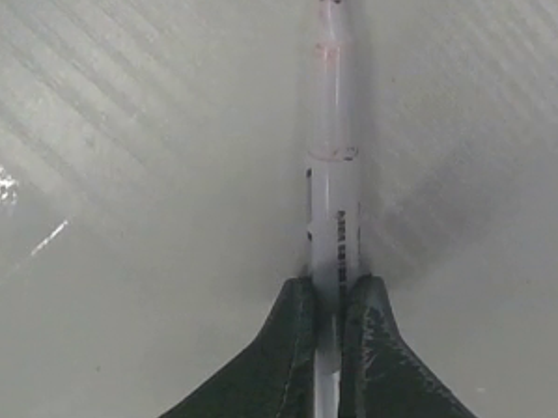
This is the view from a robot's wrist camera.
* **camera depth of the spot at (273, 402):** 0.088 m
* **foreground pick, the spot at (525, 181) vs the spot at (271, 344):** the spot at (271, 344)
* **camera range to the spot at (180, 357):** 0.159 m
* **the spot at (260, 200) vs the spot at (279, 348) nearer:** the spot at (279, 348)
